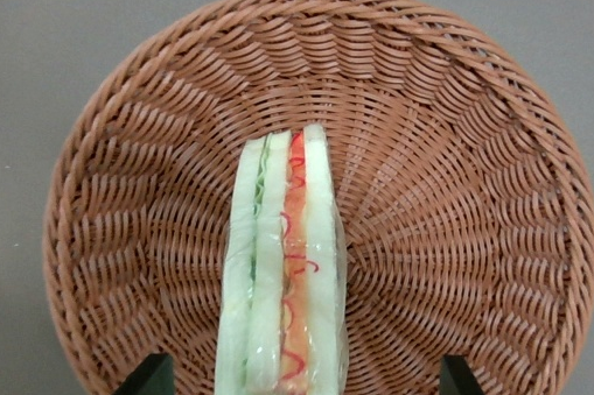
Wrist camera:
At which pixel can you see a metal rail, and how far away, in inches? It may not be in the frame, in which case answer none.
none
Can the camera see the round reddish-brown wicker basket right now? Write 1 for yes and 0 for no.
1
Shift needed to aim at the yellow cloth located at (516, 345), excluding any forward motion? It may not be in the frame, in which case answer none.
none
